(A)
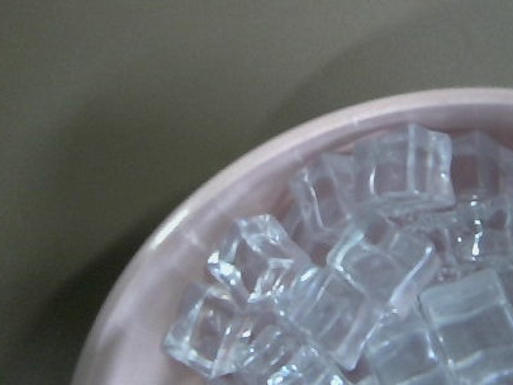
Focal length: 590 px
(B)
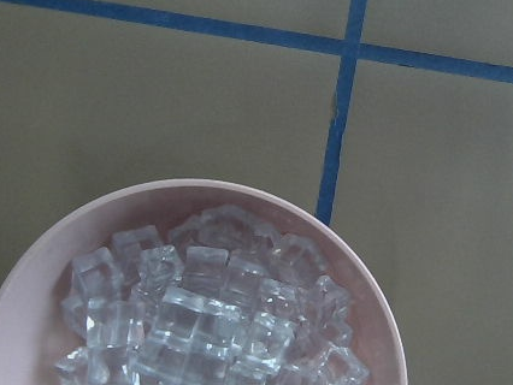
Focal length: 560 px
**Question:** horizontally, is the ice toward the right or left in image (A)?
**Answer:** Right

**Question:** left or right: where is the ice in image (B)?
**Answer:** Left

